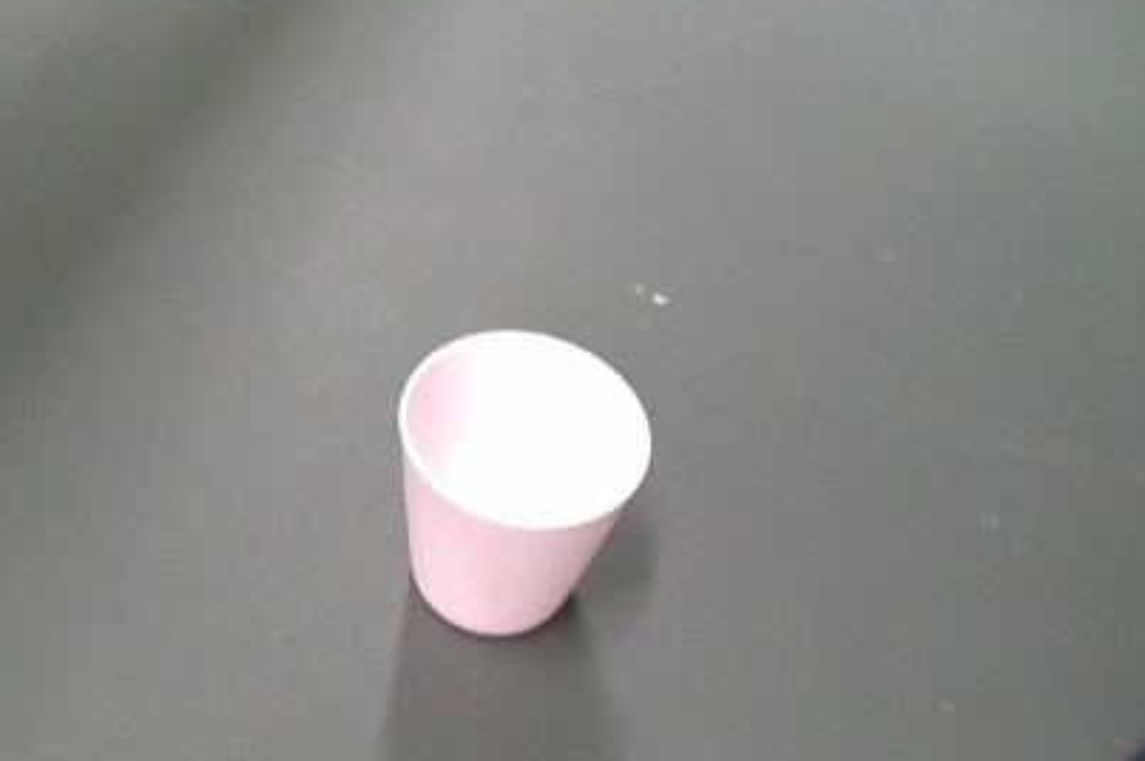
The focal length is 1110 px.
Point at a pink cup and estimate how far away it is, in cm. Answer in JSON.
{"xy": [524, 433], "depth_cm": 36.9}
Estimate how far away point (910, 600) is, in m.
0.41
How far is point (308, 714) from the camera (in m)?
0.35
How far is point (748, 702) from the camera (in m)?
0.37
